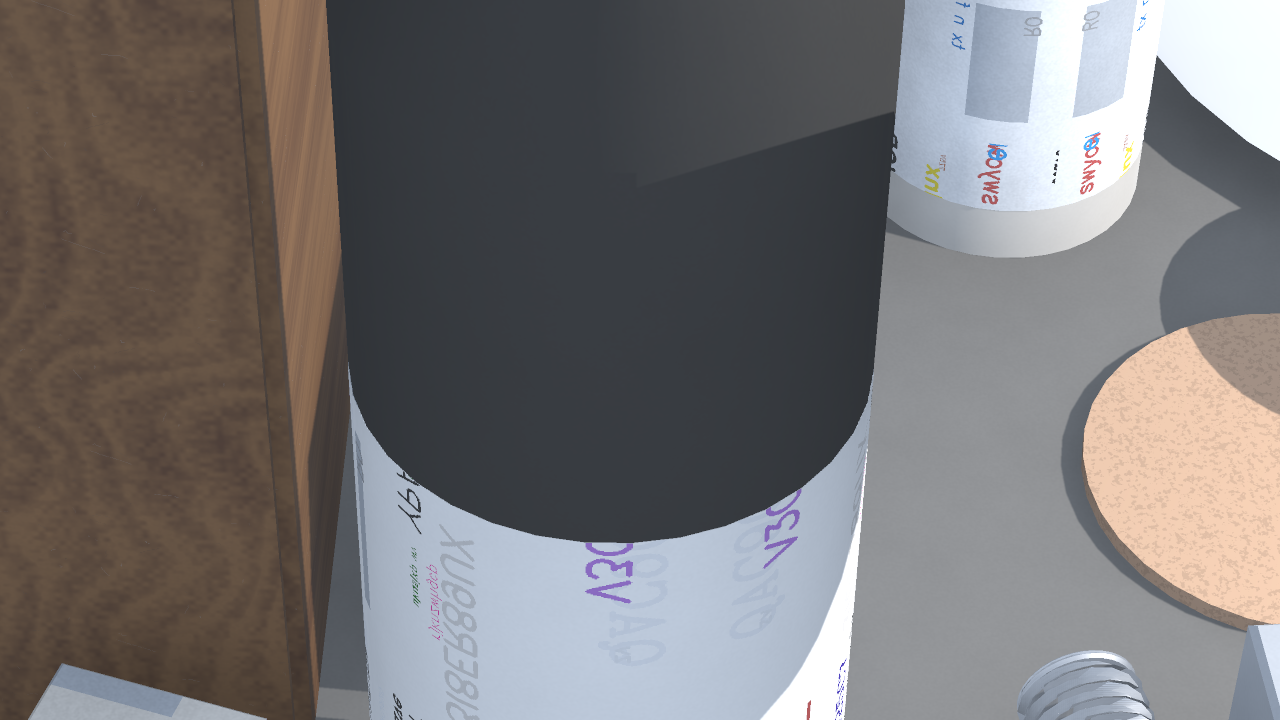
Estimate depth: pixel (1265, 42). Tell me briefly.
It's about 0.868 m away.
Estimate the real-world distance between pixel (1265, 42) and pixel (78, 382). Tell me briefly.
I'd say 0.360 m.
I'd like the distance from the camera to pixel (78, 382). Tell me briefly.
Around 0.638 m.
